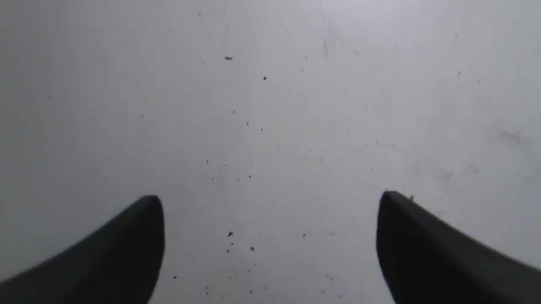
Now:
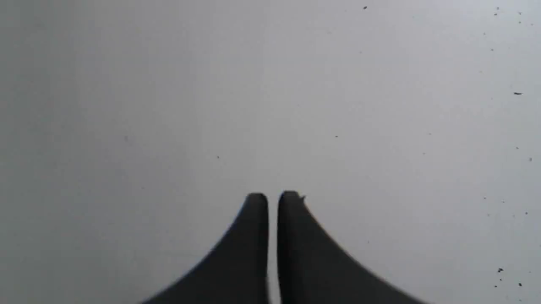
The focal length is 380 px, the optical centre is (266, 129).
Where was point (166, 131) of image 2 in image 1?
out of view
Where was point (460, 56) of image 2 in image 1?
[167, 17]
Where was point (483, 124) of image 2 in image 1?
[198, 86]
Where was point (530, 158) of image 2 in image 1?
[247, 122]
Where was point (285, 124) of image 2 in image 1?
out of view
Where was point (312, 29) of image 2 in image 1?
out of view
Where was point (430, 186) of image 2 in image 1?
[150, 150]
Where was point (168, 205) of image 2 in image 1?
out of view
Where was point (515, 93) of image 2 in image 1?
[224, 57]
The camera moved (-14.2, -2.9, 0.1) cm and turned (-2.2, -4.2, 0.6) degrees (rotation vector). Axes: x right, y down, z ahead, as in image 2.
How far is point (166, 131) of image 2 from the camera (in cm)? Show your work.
In image 1: out of view, so can't triangulate
Depth by eye ≈ 21.7 cm
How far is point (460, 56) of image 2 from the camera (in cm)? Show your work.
In image 1: (167, 17)
Lens distortion: small
Without the rotation = (167, 17) rotated by (2.2, 4.2, -0.6) degrees = (194, 4)
Disparity in x = 194 - 460 = -266 px
Pixels from centre = 194 - 266 = -72 px
Depth = (focal length × move right - pixels from centre × move ahead) / disparity = (380 × (-14.2) - (-72) × 0.1) / (-266) = (-5396 - (-7.2)) / (-266) = -5388.8 / (-266) = 20.3 cm
